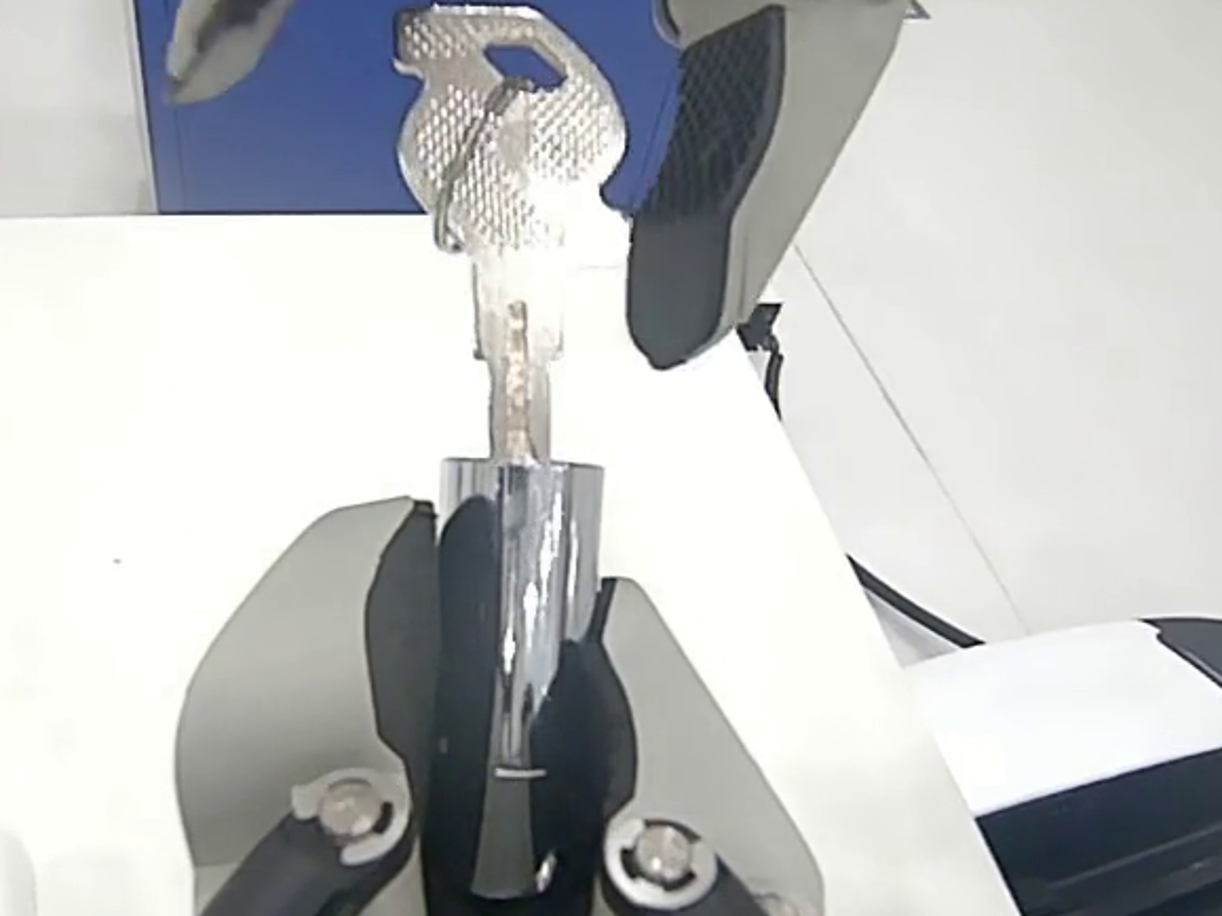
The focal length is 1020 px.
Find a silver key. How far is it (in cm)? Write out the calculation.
Pixel: (505, 161)
Endpoints: (507, 6), (525, 458)
Apparent size = √((525 − 507)² + (458 − 6)²) = 452 px
Physical size ≈ 5.2 cm
Distance from the camera = focal length × physical size ÷ apparent size = 1020 × 5.2 ÷ 452 = 11.7 cm
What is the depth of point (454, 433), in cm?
50.1
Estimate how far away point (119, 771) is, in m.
0.379
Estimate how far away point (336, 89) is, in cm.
107.0
